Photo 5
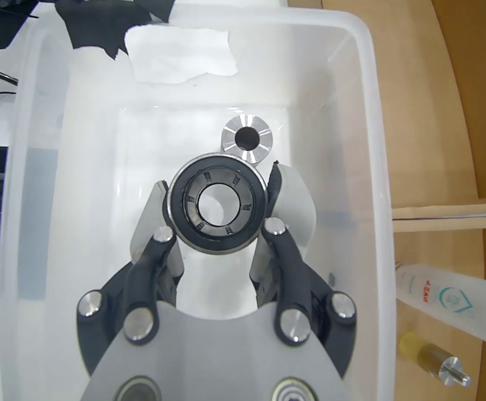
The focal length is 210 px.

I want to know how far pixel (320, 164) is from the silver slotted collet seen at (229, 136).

About 72 mm apart.

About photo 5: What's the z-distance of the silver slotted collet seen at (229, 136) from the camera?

The camera is 149 mm from the silver slotted collet seen at (229, 136).

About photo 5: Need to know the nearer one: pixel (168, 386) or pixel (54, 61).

I'd say pixel (168, 386).

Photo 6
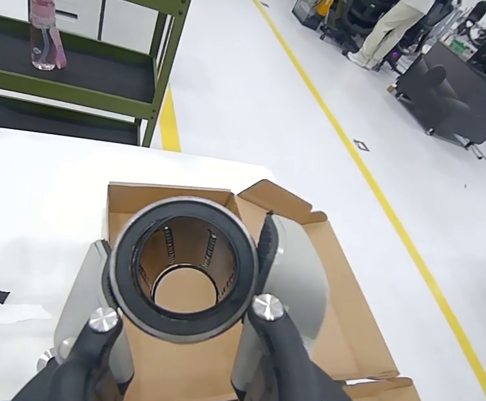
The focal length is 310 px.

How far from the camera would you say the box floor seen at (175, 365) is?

Somewhere near 375 mm.

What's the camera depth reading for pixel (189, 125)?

About 1716 mm from the camera.

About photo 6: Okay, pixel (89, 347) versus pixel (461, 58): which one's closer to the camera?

Pixel (89, 347) is nearer the lens.

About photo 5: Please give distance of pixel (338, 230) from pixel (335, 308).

78 mm

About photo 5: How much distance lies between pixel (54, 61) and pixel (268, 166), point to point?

Looks like 177 mm.

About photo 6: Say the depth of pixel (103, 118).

About 1163 mm.

